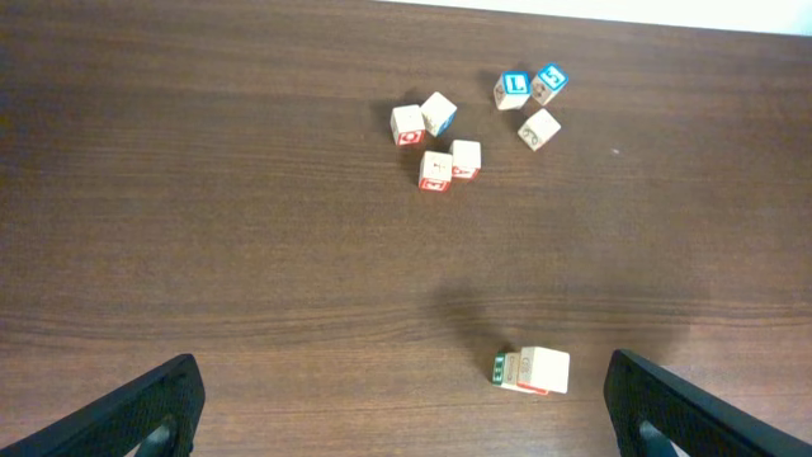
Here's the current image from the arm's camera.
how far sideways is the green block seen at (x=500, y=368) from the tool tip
right by 0.091 m
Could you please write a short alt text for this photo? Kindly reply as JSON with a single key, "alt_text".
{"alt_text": "Small lettered cubes scattered on a dark brown wood-grain surface, with two dark gripper fingers at the bottom corners."}
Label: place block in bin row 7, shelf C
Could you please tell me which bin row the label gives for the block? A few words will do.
Bin row 7
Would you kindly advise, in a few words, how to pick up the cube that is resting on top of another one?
Grip its sides gently and lift straight up.
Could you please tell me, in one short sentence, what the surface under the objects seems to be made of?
It seems to be made of wood or a wood-look laminate.
